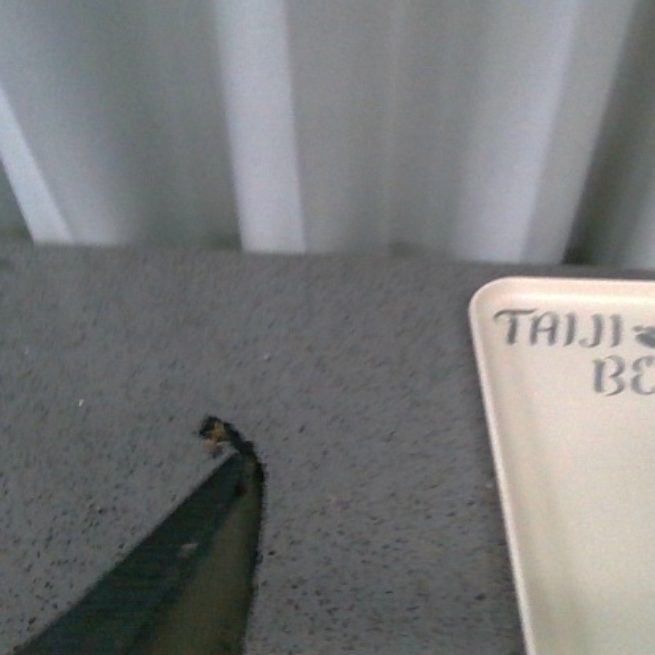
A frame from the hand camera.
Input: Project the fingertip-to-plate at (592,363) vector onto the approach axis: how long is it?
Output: 25.4 cm.
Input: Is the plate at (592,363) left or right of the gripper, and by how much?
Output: Right 11.5 cm.
